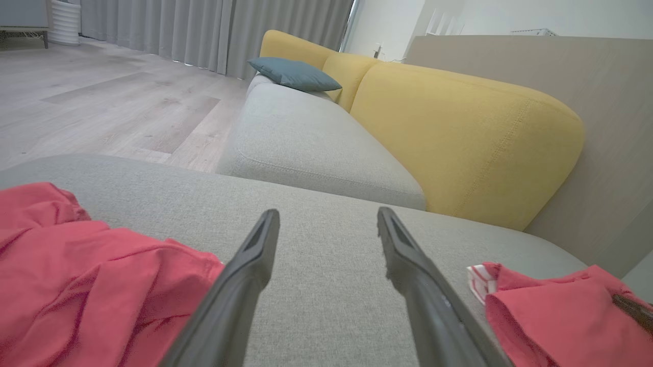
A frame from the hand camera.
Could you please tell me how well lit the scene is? Bright, even indoor lighting
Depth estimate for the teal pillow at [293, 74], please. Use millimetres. Looking through the camera, the teal pillow at [293, 74] is about 1506 millimeters away.
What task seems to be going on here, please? Probably picking up or tidying clothes
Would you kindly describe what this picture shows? A two-fingered gripper is held over a grey sofa seat with red fabric items on either side, with a yellow backrest, a teal pillow, a wooden floor and grey curtains beyond.
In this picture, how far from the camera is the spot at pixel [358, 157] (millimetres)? The spot at pixel [358, 157] sits 687 millimeters from the camera.
